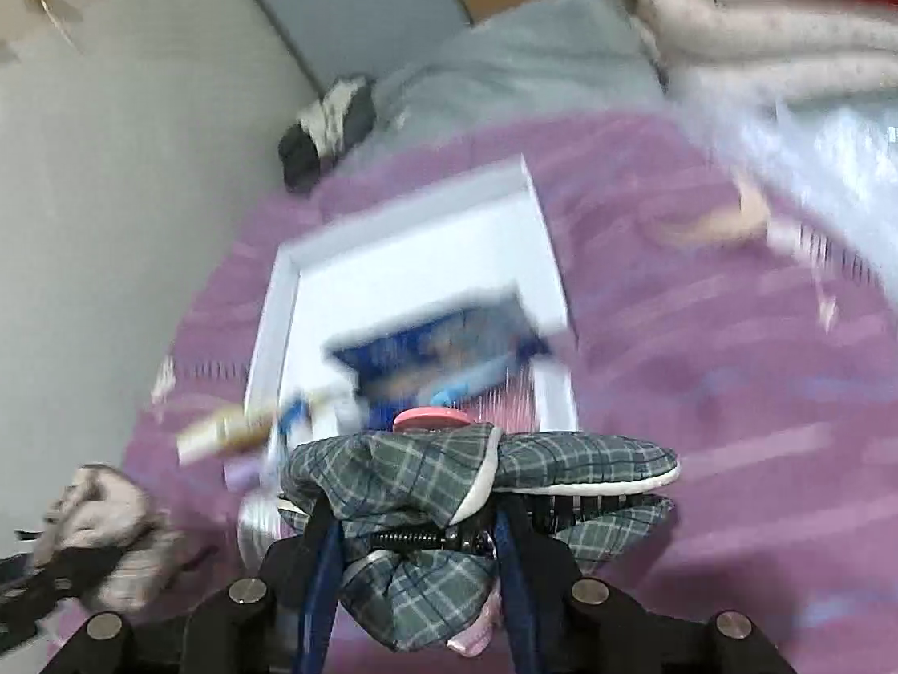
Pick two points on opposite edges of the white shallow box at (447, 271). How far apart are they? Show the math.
True size ≈ 27.5 cm
Endpoints: (259, 327), (550, 241)
Apparent size = √((550 - 259)² + (327 - 241)²) = 303 px
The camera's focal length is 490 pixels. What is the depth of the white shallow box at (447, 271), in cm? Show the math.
Distance from the camera = focal length · true size / apparent size = 490 · 27.5 / 303 = 44.5 cm
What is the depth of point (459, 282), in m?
0.411
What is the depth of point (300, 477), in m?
0.129
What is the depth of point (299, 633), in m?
0.070
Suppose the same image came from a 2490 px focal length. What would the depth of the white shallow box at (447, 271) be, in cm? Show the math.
Distance from the camera = focal length · true size / apparent size = 2490 · 27.5 / 303 = 226.0 cm
